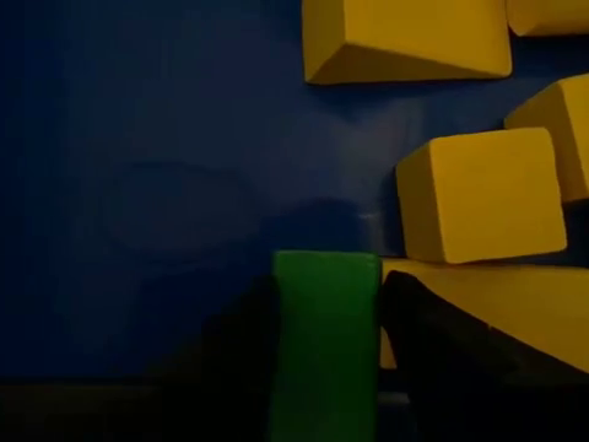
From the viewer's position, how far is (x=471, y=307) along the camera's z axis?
0.100 meters

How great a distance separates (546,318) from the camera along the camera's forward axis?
3.95 inches

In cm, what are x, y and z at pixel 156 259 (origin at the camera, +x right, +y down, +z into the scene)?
(-4.1, 1.1, 11.8)

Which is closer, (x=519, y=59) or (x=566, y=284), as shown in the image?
(x=566, y=284)

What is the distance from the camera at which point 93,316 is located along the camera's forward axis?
11.7cm

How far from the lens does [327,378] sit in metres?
0.094

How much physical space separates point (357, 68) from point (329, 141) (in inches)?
0.87

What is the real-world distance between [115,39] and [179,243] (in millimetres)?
65

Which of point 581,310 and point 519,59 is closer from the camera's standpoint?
point 581,310

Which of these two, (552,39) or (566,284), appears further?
(552,39)

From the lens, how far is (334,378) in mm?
94

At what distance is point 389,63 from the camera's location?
110 millimetres

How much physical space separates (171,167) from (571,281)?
115mm

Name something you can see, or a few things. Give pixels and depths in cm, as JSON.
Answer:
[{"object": "single green block", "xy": [324, 338], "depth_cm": 9.4}]

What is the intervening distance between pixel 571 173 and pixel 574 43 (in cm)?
5.4

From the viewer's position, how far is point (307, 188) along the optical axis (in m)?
0.119

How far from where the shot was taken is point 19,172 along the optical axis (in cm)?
11.9

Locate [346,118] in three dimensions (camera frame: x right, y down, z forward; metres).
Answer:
(0.016, -0.031, 0.121)
